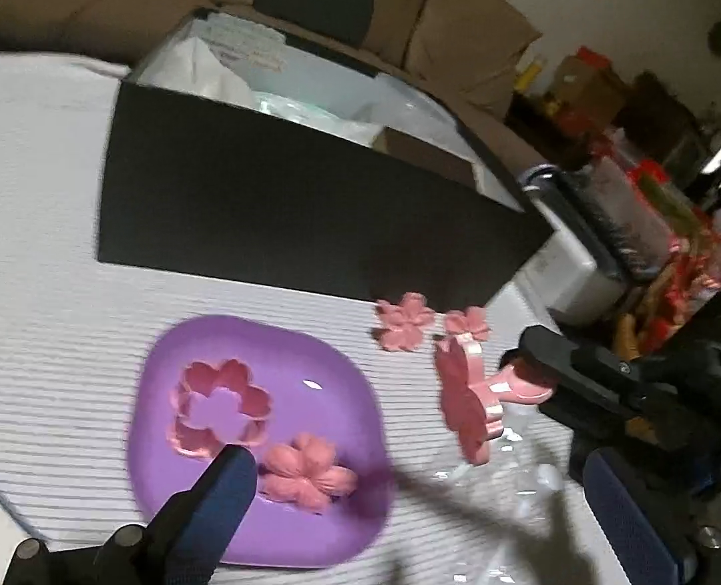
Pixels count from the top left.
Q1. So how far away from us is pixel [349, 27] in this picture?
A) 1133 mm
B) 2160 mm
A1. A) 1133 mm

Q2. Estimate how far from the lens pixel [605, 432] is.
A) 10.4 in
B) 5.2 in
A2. B) 5.2 in

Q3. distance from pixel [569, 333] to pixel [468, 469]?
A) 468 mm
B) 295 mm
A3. B) 295 mm

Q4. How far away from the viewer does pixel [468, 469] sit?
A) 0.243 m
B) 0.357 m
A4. A) 0.243 m

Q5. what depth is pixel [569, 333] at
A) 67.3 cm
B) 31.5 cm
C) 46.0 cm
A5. C) 46.0 cm

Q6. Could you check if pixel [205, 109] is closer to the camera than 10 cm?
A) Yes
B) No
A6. B) No

